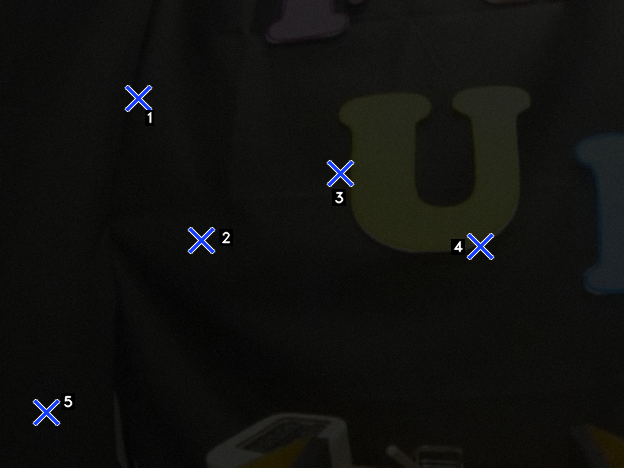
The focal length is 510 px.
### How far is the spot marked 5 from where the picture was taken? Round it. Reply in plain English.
Looking through the camera, the spot marked 5 is about 79 cm away.

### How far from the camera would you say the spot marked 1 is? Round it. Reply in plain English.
The spot marked 1 sits 109 cm from the camera.

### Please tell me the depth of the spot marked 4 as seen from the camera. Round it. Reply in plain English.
The z-distance from the camera to the spot marked 4 is 81 cm.

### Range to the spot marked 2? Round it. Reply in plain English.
The estimated depth of the spot marked 2 from the camera is 98 cm.

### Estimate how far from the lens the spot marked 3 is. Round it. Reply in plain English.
In camera coordinates, the spot marked 3 has a depth of 91 cm.

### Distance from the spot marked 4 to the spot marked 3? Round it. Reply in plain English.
The actual distance between the spot marked 3 and the spot marked 4 is close to 30 cm.

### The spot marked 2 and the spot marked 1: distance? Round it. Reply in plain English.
Straight-line distance, the spot marked 2 to the spot marked 1: 43 cm.

